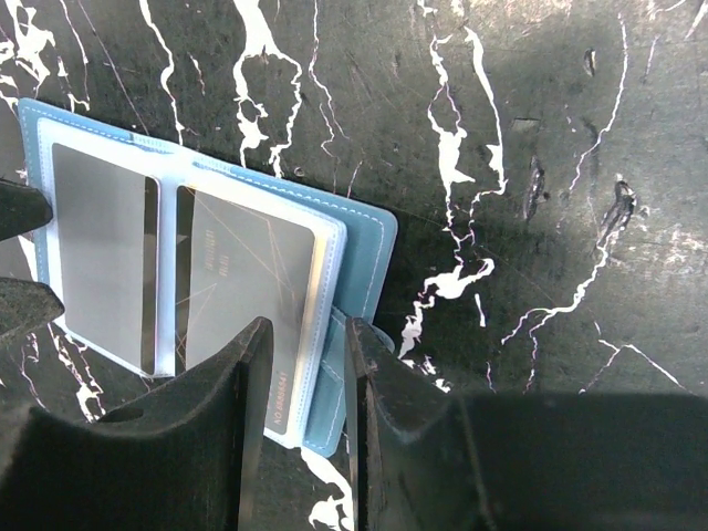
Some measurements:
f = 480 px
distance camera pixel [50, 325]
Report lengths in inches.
It's roughly 9.2 inches from the lens.
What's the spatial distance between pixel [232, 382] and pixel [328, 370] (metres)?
approx 0.073 metres
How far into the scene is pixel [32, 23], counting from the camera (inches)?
Somewhere near 6.7 inches.
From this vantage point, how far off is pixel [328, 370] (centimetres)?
It's about 16.9 centimetres away.
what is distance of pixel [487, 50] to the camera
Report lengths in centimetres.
Approximately 12.5 centimetres.
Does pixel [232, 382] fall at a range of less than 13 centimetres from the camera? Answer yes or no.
yes
